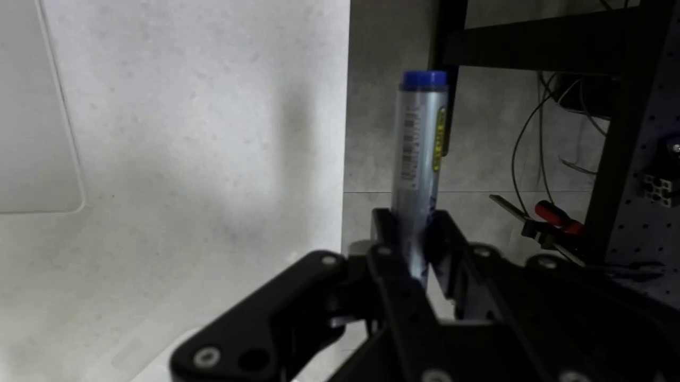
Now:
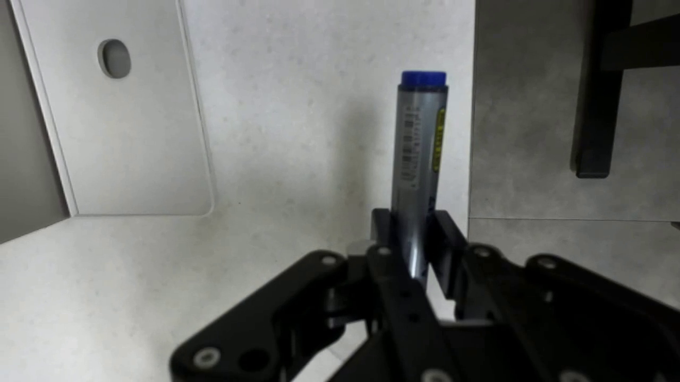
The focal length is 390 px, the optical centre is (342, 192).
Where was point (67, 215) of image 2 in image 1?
out of view
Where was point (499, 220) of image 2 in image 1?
[362, 194]
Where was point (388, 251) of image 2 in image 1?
on the gripper
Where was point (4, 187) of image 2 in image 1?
out of view
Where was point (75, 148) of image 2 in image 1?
out of view
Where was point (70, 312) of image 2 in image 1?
out of view
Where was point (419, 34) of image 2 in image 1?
[301, 39]
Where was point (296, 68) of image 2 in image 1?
[177, 59]
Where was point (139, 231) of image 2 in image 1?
out of view
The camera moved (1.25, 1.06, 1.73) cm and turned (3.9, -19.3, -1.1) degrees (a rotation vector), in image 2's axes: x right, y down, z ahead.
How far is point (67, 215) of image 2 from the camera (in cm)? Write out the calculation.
Match in image 1: out of view, so can't triangulate
Depth by eye: about 25.1 cm
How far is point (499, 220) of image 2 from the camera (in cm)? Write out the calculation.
Match in image 1: (362, 194)
Lens distortion: small
Corrected for the turn = (362, 194) rotated by (-3.9, 19.3, 1.1) degrees = (501, 224)
Shift in y = 224 - 220 = 4 px, too small to triangulate
Depth by eye: about 109.6 cm
